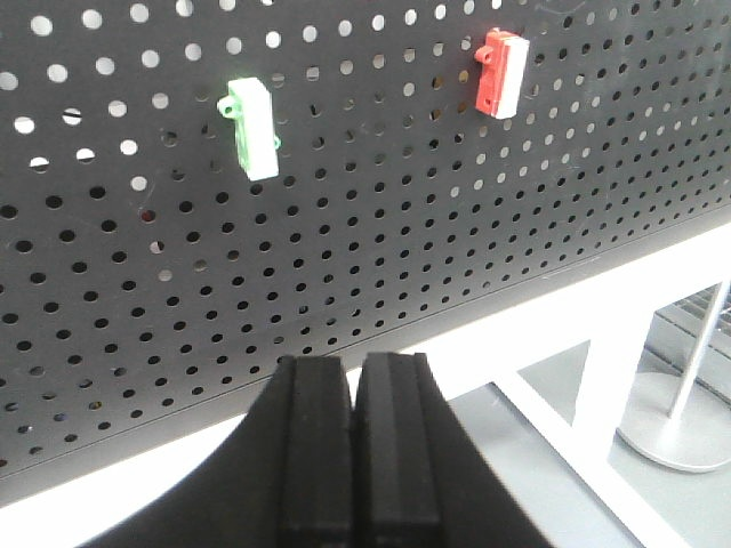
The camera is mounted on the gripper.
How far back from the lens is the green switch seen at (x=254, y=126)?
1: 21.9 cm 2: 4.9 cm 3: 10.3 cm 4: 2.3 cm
1
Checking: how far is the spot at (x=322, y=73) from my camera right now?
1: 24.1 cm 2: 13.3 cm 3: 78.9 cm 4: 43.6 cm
1
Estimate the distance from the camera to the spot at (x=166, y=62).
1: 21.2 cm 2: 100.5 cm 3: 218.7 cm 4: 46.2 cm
1
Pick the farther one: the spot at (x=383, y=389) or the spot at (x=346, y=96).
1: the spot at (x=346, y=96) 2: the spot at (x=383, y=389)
1
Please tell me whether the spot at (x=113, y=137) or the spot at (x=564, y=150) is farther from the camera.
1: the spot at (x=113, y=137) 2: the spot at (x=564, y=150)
2
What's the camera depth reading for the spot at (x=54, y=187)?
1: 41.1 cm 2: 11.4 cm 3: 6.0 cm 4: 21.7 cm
4
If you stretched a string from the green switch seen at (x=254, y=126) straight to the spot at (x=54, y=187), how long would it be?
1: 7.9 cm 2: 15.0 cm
1
